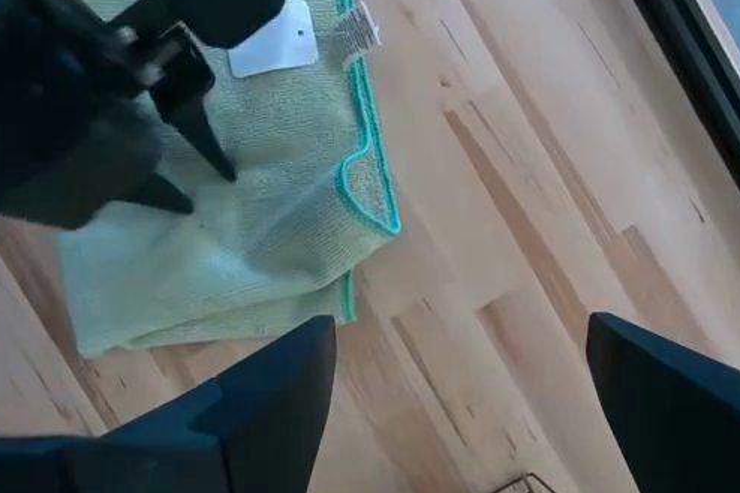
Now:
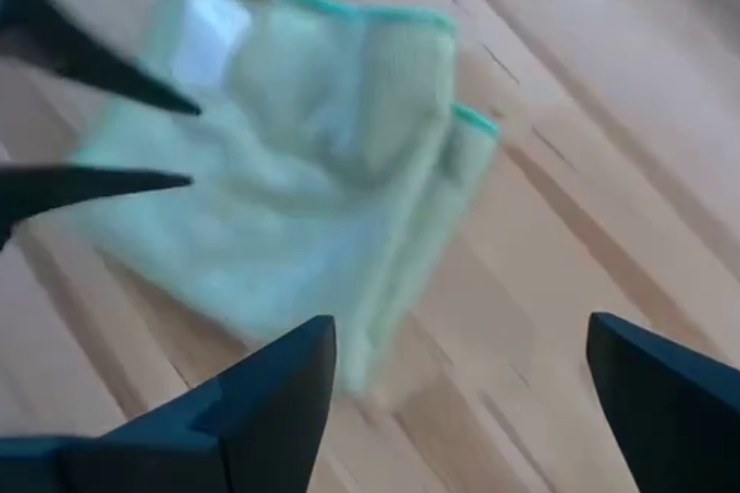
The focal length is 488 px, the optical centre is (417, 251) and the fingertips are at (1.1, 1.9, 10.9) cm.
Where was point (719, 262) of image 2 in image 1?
[591, 234]
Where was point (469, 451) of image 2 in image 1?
[376, 365]
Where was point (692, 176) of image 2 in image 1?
[583, 163]
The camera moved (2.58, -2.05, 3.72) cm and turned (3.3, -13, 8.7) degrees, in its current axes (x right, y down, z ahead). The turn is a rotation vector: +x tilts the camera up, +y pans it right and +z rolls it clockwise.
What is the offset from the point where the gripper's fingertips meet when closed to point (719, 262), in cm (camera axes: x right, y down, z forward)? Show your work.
Same point in image 1: (591, 234)
Lens distortion: small
Without the rotation = (591, 234) rotated by (-3.3, 13, -8.7) degrees = (725, 224)
Shift in y = 224 - 262 = -38 px
Pixels from centre = 224 - 251 = -27 px
Depth = (focal length × move down - pixels from centre × move ahead) / shift = (488 × (-2.05) - (-27) × 3.72) / (-38) = (-1000.4 - (-100.44)) / (-38) = -899.96 / (-38) = 23.7 cm
Right of the camera = (x - centre x) × depth / focal length = (719 - 417) × 23.7 / 488 = 14.7 cm
Down from the camera = (y - centre y) × depth / focal length = (262 - 251) × 23.7 / 488 = 0.5 cm
Offset = (right, down, depth) - fingertips = (14.7, 0.5, 23.7) - (1.1, 1.9, 10.9) = (13.6, -1.4, 12.8) cm
If I closed now, would that point be between the fingertips? no
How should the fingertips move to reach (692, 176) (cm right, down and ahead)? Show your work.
Same point in image 1: (583, 163)
Lens distortion: small
Without the rotation = (583, 163) rotated by (-3.3, 13, -8.7) degrees = (701, 149)
Shift in y = 149 - 176 = -27 px
Pixels from centre = 149 - 251 = -102 px
Depth = (focal length × move down - pixels from centre × move ahead) / shift = (488 × (-2.05) - (-102) × 3.72) / (-27) = (-1000.4 - (-379.44)) / (-27) = -620.96 / (-27) = 23.0 cm
Right of the camera ≈ 13.1 cm
Down from the camera ≈ -3.6 cm
Offset = (right, down, depth) - fingertips = (13.1, -3.6, 23.0) - (1.1, 1.9, 10.9) = (12.0, -5.5, 12.1) cm
If I closed now, would that point be between the fingertips? no
